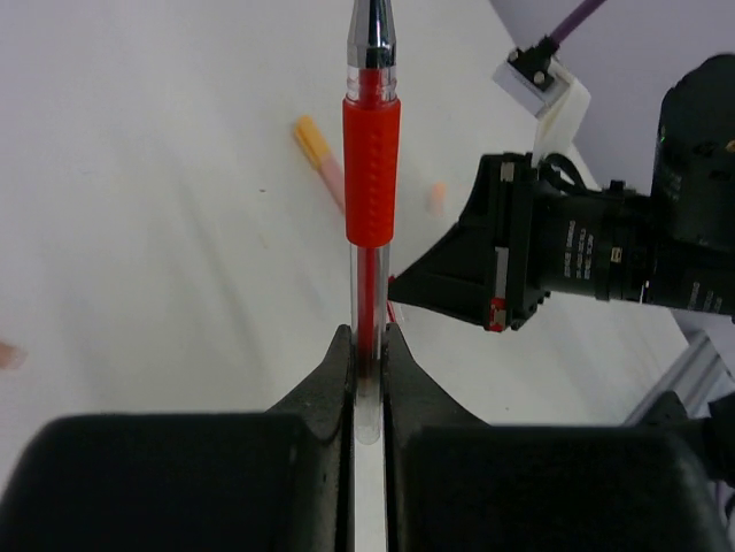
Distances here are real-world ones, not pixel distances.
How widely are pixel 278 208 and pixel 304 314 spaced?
0.293ft

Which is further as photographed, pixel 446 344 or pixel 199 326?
pixel 446 344

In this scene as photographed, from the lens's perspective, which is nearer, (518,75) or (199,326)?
(518,75)

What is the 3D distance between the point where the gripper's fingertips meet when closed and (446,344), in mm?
262

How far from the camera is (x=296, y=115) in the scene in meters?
0.410

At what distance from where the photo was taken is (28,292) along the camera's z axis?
0.812 feet

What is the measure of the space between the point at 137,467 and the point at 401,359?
0.082 meters

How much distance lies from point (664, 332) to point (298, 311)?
0.561 meters

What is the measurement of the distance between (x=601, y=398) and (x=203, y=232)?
0.442 meters

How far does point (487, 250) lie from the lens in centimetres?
25.1

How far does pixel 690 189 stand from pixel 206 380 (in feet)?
0.893

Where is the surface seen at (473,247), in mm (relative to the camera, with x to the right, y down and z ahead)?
(60, -18, 271)

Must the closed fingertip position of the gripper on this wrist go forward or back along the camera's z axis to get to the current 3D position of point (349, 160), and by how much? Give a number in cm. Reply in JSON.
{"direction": "back", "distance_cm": 6.4}

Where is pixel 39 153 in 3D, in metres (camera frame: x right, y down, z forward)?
(-0.209, -0.078, 0.279)

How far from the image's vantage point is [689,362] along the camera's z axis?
63.6 cm

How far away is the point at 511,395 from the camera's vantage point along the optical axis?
420 millimetres

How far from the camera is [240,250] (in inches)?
12.90

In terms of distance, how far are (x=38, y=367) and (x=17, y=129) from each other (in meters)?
0.152

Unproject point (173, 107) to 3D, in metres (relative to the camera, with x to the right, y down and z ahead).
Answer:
(-0.154, -0.131, 0.344)

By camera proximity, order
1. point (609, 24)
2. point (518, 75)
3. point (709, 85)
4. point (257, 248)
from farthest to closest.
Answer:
1. point (609, 24)
2. point (257, 248)
3. point (518, 75)
4. point (709, 85)

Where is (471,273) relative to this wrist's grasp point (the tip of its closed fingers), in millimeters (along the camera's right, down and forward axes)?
(61, -22, 126)

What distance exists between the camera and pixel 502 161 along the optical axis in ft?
0.793

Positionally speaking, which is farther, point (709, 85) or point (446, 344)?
point (446, 344)

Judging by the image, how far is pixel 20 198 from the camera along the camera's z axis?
10.37 inches

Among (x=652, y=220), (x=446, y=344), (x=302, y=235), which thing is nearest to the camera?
(x=652, y=220)

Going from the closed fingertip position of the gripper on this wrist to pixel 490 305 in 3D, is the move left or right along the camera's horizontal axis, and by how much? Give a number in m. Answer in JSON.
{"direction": "right", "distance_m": 0.068}

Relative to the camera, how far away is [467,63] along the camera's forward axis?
62.9cm
